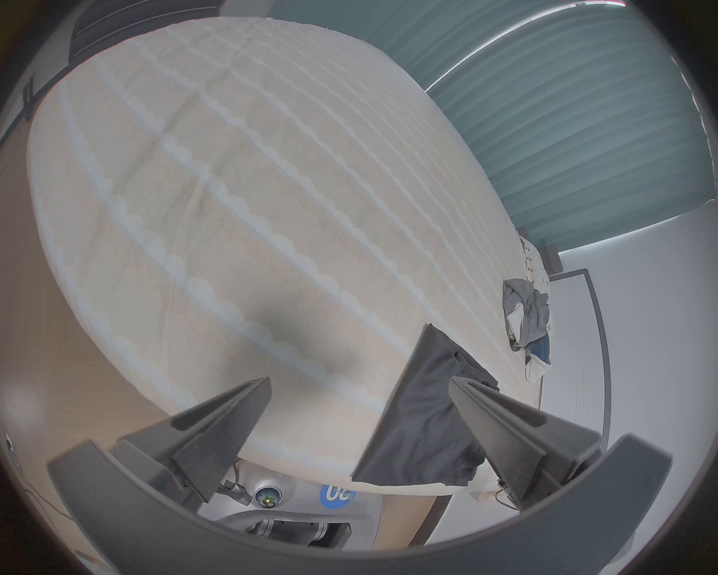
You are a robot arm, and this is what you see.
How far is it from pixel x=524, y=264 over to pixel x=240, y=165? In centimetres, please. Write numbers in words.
One hundred forty-one centimetres.
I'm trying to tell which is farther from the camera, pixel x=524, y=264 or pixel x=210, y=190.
Pixel x=524, y=264.
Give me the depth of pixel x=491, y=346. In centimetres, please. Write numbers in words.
Forty-one centimetres.
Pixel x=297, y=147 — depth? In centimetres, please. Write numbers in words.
Twenty centimetres.
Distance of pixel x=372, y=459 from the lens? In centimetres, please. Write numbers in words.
Seventeen centimetres.
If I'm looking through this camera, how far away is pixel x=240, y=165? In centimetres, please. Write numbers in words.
Sixteen centimetres.
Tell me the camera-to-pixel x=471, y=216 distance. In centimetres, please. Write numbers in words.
Fifty centimetres.
